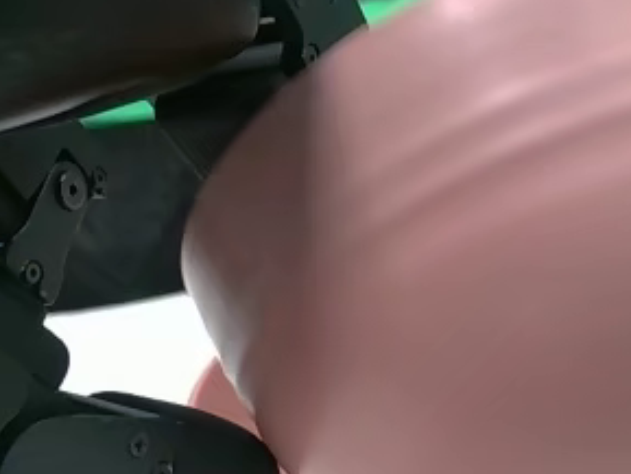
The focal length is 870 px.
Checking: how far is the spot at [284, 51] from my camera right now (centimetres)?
11.9 centimetres.

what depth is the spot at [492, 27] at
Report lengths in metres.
0.096 metres.

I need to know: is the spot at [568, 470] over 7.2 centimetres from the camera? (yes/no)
Yes.

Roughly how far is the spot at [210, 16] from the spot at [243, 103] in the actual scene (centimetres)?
3.5 centimetres.

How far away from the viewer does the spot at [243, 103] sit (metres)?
0.121 metres.

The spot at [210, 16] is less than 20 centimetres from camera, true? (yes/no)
Yes.

